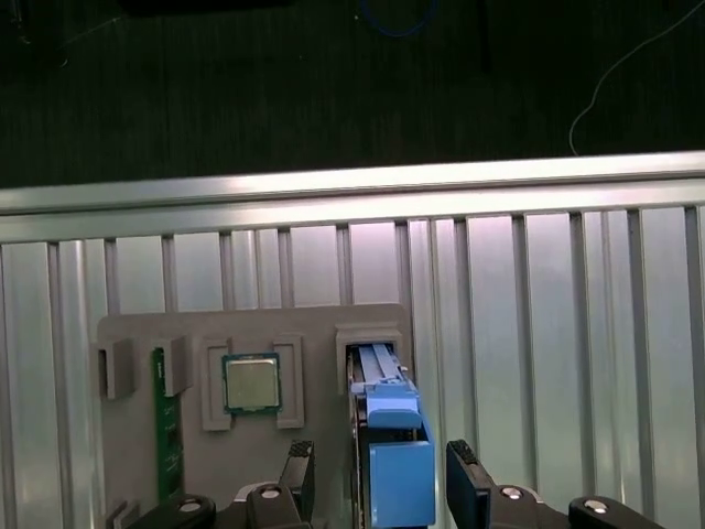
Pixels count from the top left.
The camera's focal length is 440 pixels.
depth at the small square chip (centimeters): 27
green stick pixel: column 166, row 423
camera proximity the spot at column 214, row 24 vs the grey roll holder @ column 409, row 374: not found
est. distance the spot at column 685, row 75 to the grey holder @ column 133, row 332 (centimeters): 140
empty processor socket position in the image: empty processor socket not found
